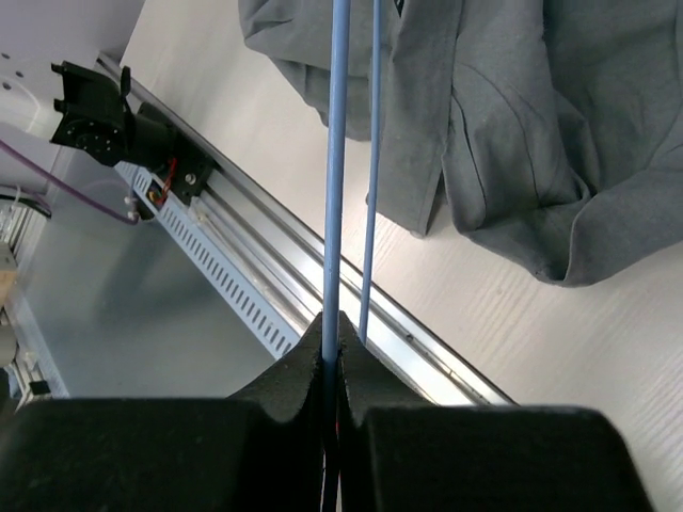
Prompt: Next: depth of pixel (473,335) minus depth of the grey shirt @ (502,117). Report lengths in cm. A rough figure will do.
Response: 8 cm.

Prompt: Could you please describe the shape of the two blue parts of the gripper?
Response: Long, thin and straight

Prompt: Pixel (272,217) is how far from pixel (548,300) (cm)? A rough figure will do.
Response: 28 cm.

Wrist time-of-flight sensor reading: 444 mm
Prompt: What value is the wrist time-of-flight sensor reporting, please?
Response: 444 mm

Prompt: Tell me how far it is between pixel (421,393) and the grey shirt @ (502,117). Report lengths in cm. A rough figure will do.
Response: 22 cm.

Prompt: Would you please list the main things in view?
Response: Grey cloth, pale tabletop, metal rail, slotted strip, black device, cables, gripper

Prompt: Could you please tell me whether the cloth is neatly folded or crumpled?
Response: Loosely crumpled

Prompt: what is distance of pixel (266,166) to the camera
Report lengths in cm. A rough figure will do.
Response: 47 cm.

